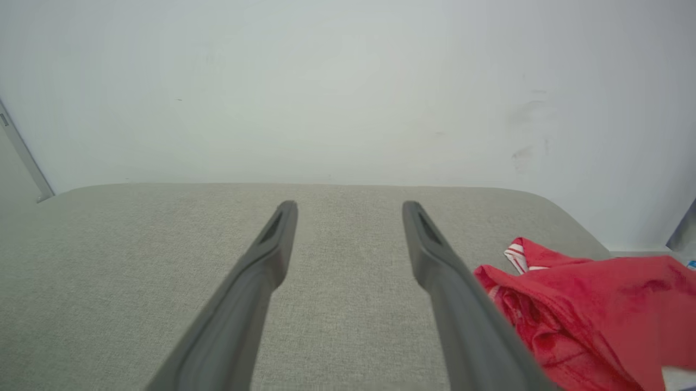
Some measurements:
The distance from the camera to the garment at (592, 315) is 21cm.
Pixel (176, 17) lies at roughly 59cm from the camera.
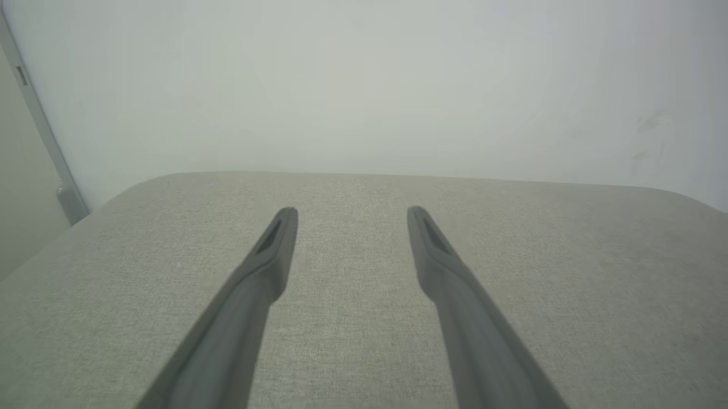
The distance from the camera to pixel (221, 224) is 35cm.
Pixel (393, 368) lies at roughly 21cm from the camera.
